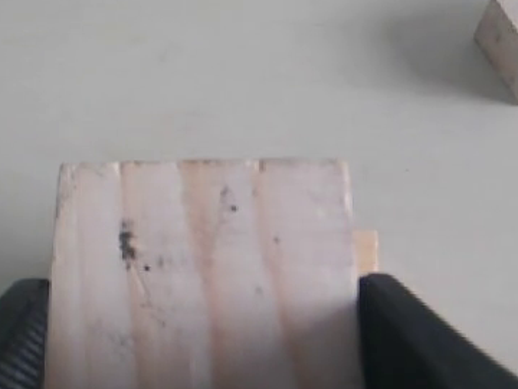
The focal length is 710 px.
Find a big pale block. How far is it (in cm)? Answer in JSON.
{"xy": [166, 343], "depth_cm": 9.3}
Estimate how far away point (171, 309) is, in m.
0.106
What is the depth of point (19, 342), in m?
0.099
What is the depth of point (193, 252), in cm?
10.9
